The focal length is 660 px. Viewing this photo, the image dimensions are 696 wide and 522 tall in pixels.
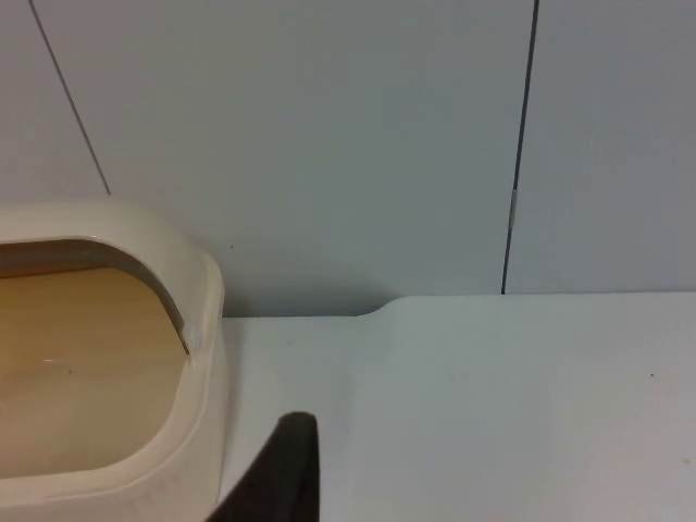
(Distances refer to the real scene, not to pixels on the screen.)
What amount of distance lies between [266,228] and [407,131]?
18.5 cm

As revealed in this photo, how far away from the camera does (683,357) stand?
0.66 metres

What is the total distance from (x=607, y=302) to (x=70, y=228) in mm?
539

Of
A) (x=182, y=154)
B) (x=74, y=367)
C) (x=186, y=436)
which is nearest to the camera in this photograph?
(x=186, y=436)

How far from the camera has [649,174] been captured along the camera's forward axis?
609 millimetres

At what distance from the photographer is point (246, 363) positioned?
0.70 meters

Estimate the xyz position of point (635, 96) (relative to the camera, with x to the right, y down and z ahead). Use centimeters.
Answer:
(23.8, -15.2, 55.2)

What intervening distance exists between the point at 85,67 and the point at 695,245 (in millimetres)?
595

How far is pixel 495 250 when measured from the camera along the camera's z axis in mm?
686

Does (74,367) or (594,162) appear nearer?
(594,162)

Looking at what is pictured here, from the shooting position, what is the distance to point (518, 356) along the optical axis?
67.3 centimetres

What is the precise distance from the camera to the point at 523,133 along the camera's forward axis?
1.909 feet

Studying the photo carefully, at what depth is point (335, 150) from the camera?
0.61 metres

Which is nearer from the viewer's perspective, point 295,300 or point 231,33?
point 231,33

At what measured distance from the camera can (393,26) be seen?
0.52 meters

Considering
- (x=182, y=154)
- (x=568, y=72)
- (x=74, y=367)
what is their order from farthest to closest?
(x=74, y=367) > (x=182, y=154) > (x=568, y=72)

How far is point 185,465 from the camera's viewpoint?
48.6 cm

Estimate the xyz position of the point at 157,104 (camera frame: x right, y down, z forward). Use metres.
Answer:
(-0.166, -0.154, 0.584)

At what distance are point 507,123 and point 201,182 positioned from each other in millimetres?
290

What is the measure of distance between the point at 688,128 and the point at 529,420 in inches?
11.45

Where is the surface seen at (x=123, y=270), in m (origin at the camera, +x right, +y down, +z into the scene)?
(-0.161, -0.007, 0.481)

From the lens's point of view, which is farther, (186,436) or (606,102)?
(606,102)

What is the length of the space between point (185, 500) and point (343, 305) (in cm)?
31.2
